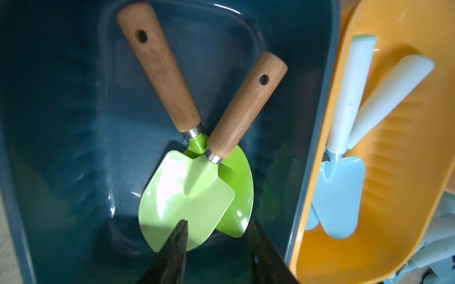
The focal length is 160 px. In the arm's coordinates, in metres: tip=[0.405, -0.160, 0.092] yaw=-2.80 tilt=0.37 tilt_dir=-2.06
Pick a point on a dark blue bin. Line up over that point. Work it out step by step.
Dark blue bin: pixel (89, 133)
Going straight down, the gripper lands at: (206, 185)
Gap right in the image: about -0.087 m
Gap up in the image: about 0.048 m
Image right, in the arm's axes = (cos(yaw), sin(yaw)) = (cos(-2.80), sin(-2.80)) = (-0.942, -0.335)
Image up, in the arm's axes = (-sin(yaw), cos(yaw)) = (0.335, -0.942)
Move = gap right * image right + gap up * image up = -0.087 * (-0.942, -0.335) + 0.048 * (0.335, -0.942) = (0.098, -0.016) m
Goal = tip + move = (0.405, -0.160) + (0.098, -0.016) = (0.503, -0.176) m
Distance to move = sqrt(0.098^2 + (-0.016)^2) = 0.099 m
Lined up to begin with (within 0.02 m)? 0.099 >= 0.02, so no
